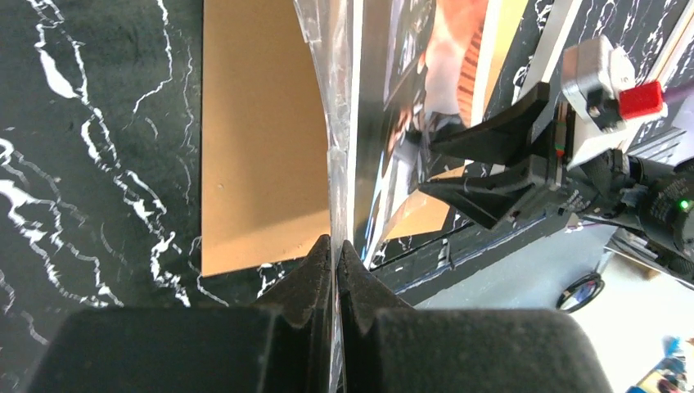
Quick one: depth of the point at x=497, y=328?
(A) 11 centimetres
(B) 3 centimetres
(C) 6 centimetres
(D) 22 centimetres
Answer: B
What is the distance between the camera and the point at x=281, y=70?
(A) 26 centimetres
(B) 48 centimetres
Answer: A
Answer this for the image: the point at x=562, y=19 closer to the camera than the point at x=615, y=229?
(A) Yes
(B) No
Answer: A
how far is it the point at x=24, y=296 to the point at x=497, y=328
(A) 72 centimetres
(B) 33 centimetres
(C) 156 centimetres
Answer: B
